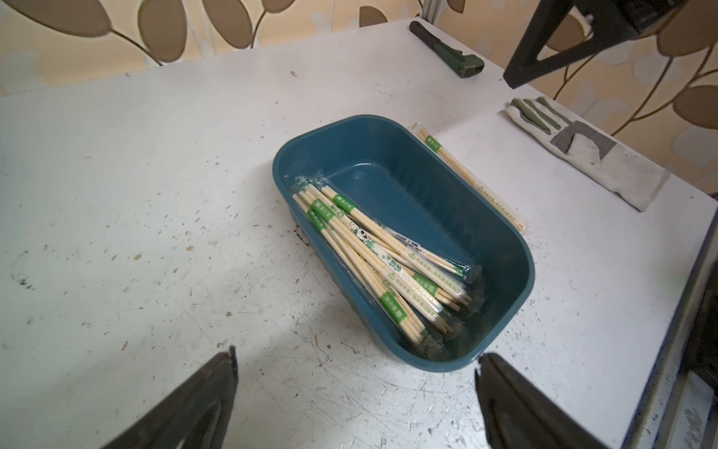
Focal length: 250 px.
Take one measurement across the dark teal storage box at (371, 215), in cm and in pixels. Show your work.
Physical size ≈ 25.6 cm
Opposite edges: (290, 140), (498, 333)
Size in pixels = √((498 - 290)² + (333 - 140)²) = 284 px
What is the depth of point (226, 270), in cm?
24.7
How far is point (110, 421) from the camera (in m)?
0.179
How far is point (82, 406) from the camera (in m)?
0.181
